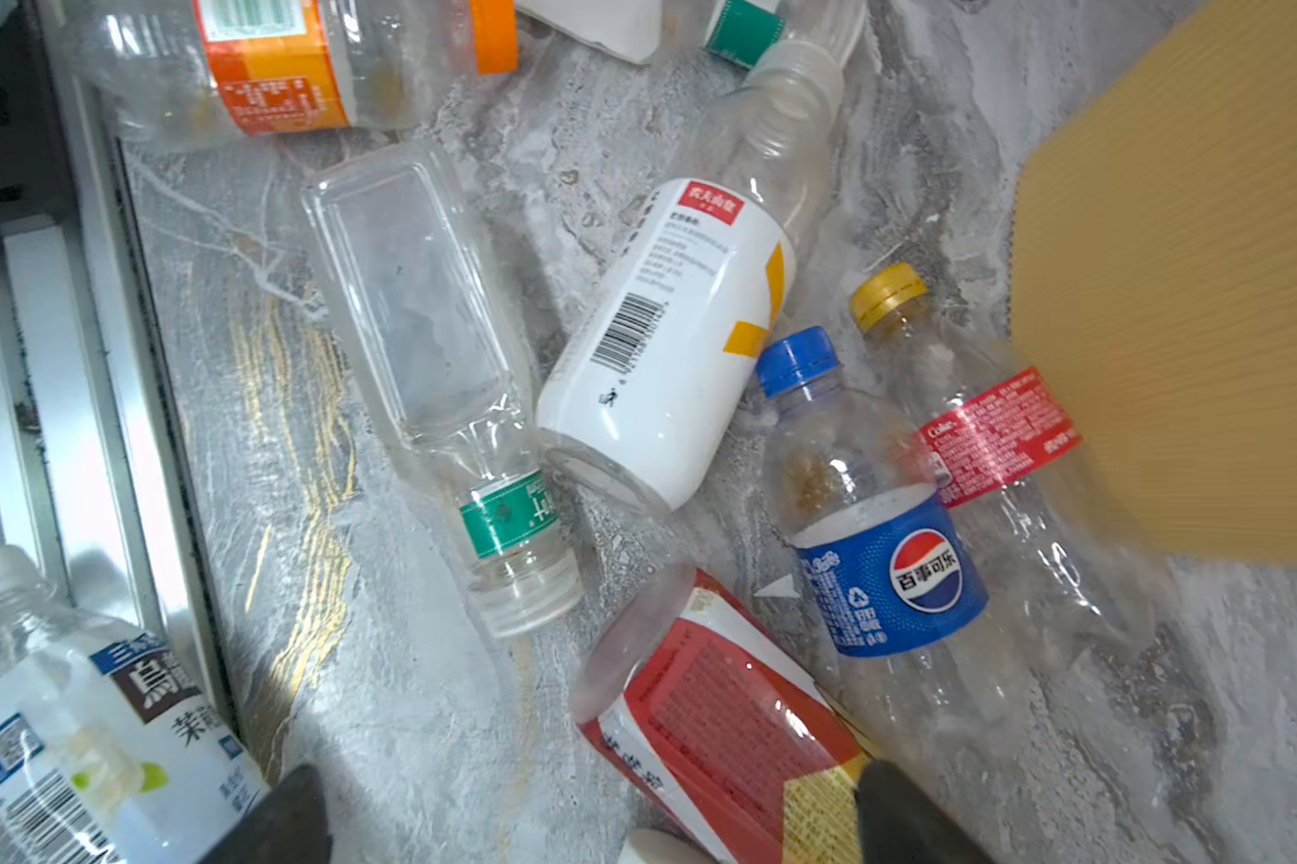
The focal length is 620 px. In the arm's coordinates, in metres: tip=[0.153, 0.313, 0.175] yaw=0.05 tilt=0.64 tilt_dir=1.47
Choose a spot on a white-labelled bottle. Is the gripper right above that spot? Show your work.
White-labelled bottle: pixel (648, 377)
Where the gripper would land: (538, 645)
Offset right in the image ≈ 0.032 m
Offset up in the image ≈ 0.087 m
Image right, in the arm's axes = (cos(yaw), sin(yaw)) = (cos(0.05), sin(0.05)) = (0.999, 0.050)
Image up, in the arm's axes = (-sin(yaw), cos(yaw)) = (-0.050, 0.999)
Move = offset right × image right + offset up × image up = 0.032 × (0.999, 0.050) + 0.087 × (-0.050, 0.999) = (0.028, 0.089) m
New position = tip + move = (0.153, 0.313) + (0.028, 0.089) = (0.181, 0.402) m
Length of the move = √(0.028² + 0.089²) = 0.093 m
Lined up (within 0.02 m)? 0.093 ≥ 0.02, so no
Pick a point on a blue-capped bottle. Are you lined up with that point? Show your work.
Blue-capped bottle: pixel (890, 575)
Where the gripper would land: (538, 645)
Offset right in the image ≈ 0.119 m
Offset up in the image ≈ 0.027 m
Image right, in the arm's axes = (cos(yaw), sin(yaw)) = (cos(0.05), sin(0.05)) = (0.999, 0.050)
Image up, in the arm's axes = (-sin(yaw), cos(yaw)) = (-0.050, 0.999)
Move = offset right × image right + offset up × image up = 0.119 × (0.999, 0.050) + 0.027 × (-0.050, 0.999) = (0.118, 0.033) m
New position = tip + move = (0.153, 0.313) + (0.118, 0.033) = (0.271, 0.346) m
Length of the move = √(0.118² + 0.033²) = 0.123 m
Lined up (within 0.02 m)? 0.123 ≥ 0.02, so no
